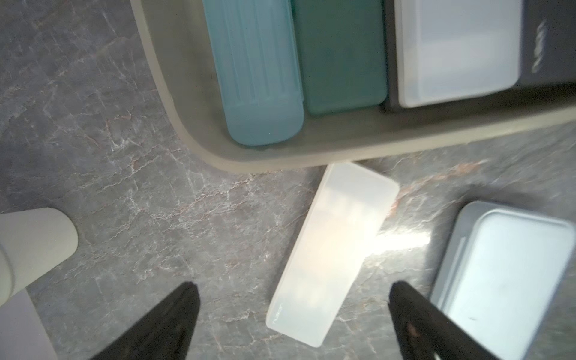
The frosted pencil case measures 7.1 cm across.
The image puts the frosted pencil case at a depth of 20.9 cm.
